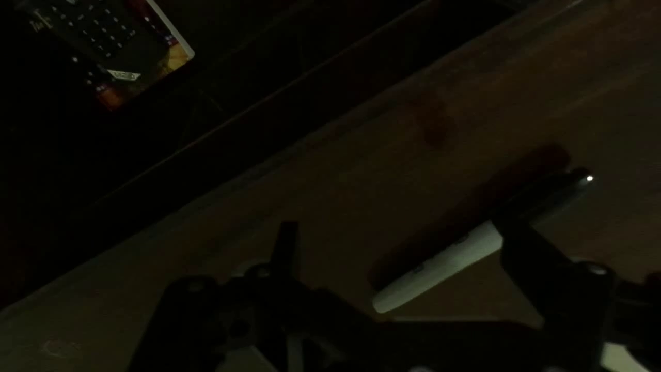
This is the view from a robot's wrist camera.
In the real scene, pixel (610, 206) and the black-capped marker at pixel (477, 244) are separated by 8.0cm, point to point.
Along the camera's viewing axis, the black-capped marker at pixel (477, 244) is 20.2cm out.
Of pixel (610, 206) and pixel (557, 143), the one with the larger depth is pixel (610, 206).
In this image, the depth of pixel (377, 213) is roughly 19.6cm.
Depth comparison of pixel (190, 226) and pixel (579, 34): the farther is pixel (190, 226).
